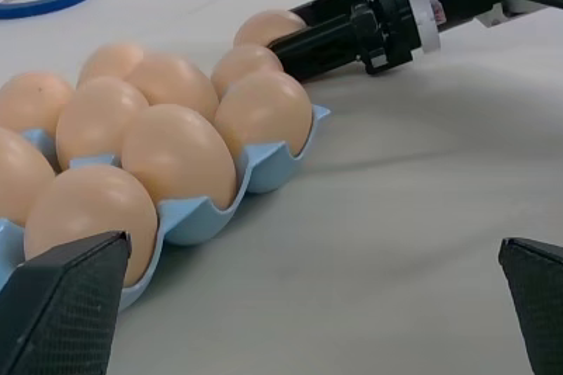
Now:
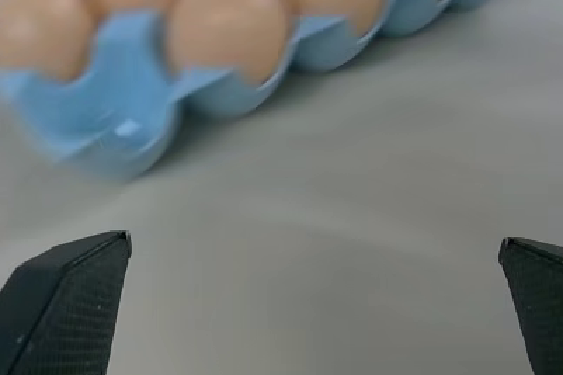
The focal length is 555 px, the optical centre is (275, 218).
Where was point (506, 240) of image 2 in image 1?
on the gripper
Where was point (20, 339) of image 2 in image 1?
on the gripper
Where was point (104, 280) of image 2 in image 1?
on the gripper
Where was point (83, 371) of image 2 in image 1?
on the gripper
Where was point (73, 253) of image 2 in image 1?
on the gripper
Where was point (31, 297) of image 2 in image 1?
on the gripper
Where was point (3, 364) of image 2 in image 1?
on the gripper
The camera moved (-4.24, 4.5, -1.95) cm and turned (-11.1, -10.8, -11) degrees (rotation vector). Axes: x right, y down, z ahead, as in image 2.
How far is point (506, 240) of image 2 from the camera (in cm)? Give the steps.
Same point in image 1: it moves with the camera, so can't triangulate
Depth by eye: about 10.5 cm
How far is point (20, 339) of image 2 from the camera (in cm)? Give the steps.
Same point in image 1: it moves with the camera, so can't triangulate
Depth by eye: about 6.3 cm
